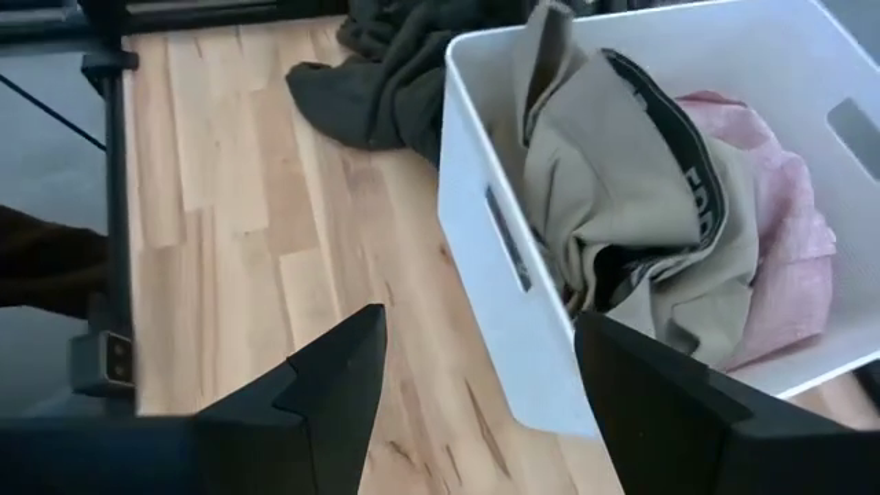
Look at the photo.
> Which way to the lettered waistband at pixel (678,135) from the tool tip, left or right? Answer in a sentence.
Aligning the TCP with the lettered waistband at pixel (678,135) requires a shift to the right.
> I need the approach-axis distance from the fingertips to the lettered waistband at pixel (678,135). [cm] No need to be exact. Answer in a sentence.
Counting only the direction the gripper points, the lettered waistband at pixel (678,135) is ahead of the jaw tips by 18 cm.
